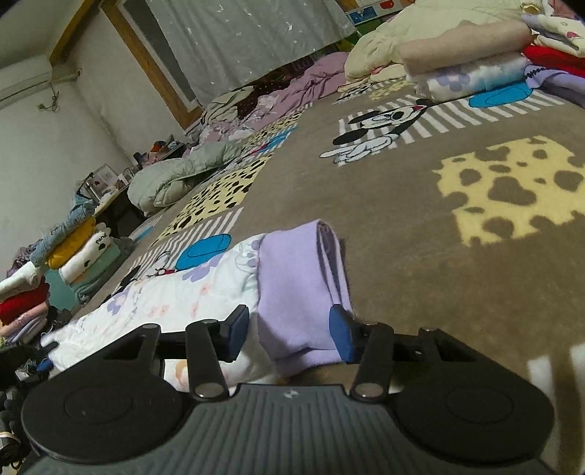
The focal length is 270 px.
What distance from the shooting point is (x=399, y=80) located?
2.189ft

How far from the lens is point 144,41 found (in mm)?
1484

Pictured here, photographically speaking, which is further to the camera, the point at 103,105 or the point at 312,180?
the point at 103,105

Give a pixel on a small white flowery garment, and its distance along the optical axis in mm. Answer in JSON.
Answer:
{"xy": [175, 303], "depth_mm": 219}

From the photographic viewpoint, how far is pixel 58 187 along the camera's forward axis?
1491mm

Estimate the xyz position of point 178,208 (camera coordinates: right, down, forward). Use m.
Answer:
(-0.350, -0.122, 0.815)

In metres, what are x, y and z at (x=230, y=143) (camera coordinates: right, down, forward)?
(-0.228, -0.407, 1.008)

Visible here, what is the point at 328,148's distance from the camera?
43.4 cm

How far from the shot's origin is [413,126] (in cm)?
33.4

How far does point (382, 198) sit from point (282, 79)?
1.69 meters

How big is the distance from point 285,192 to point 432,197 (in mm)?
220

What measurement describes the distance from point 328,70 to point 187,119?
1234 millimetres

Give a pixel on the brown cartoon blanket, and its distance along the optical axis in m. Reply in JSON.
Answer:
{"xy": [420, 227], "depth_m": 0.180}

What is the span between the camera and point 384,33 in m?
0.71

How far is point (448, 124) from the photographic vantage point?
0.930 ft

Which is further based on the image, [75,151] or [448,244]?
[75,151]

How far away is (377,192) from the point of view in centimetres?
24.9

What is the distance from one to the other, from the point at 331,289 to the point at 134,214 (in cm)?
197.5

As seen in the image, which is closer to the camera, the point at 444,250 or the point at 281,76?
the point at 444,250
